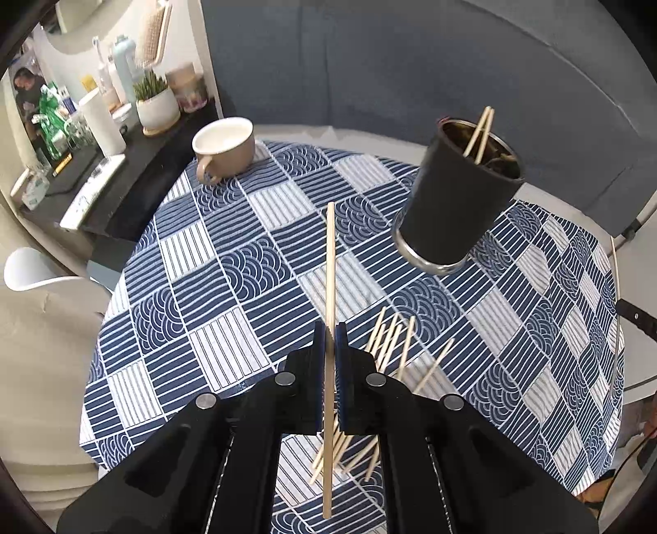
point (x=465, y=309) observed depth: 28.5 cm.
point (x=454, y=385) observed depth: 24.0 cm.
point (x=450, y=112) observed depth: 35.0 cm.
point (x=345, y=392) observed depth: 7.3 cm.
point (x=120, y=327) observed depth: 24.7 cm.
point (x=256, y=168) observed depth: 38.1 cm.
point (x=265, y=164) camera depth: 38.8 cm.
